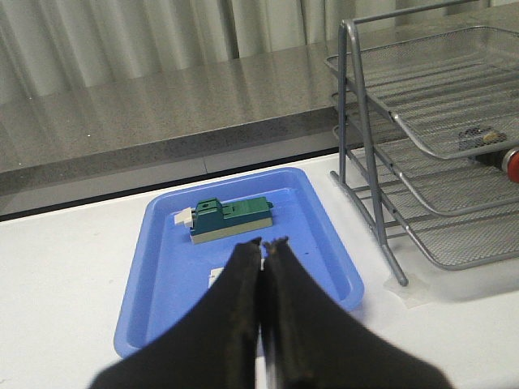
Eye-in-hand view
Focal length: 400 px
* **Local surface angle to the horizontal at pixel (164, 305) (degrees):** 3
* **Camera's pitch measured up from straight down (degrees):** 59
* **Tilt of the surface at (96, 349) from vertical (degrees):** 90
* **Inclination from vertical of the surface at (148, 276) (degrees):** 26
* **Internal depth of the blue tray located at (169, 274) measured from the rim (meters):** 0.03
